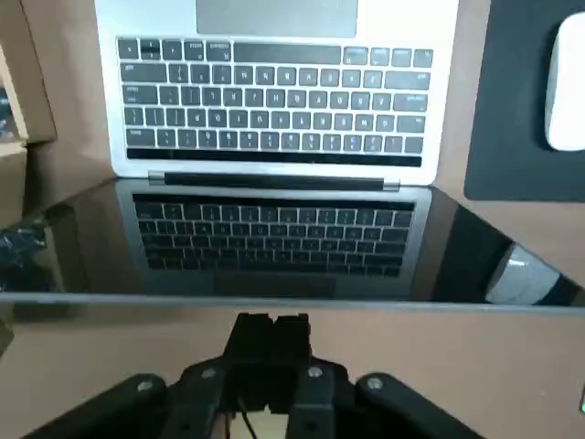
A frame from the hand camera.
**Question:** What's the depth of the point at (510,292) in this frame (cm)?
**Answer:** about 15.4cm

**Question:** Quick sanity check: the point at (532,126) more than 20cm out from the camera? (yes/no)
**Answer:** yes

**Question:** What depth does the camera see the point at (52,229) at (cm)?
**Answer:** about 20.8cm

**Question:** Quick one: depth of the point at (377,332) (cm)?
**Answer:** about 38.5cm

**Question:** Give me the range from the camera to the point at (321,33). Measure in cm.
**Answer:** about 30.2cm

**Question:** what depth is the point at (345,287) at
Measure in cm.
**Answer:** about 15.6cm

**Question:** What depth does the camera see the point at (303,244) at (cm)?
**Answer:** about 20.2cm

